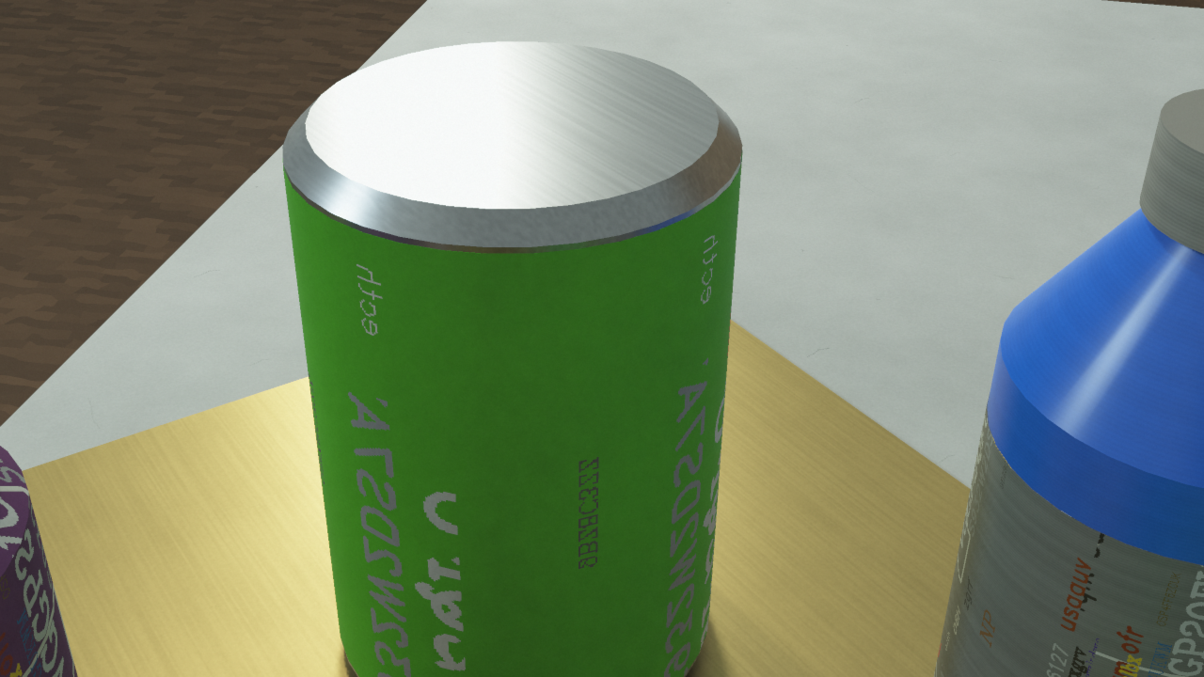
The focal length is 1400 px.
Prompt: Which one is closer to the lens, the can at (517, 356) or the spot at pixel (701, 646), in this image?
Response: can at (517, 356)

Prompt: Estimate the camera's range to the spot at pixel (400, 584). (Unit: cm) Digits only.
Response: 23.7

Prompt: Quick check: how far is the spot at pixel (731, 425) from the can at (517, 356)? (Unit: cm) Digits only.
Response: 14.3

Prompt: Camera distance of the spot at pixel (1, 59)? (Unit: cm) Digits only.
Response: 251.2

Prompt: Give me the range from the camera to the spot at pixel (361, 445). (Unit: cm) Digits only.
Response: 22.5

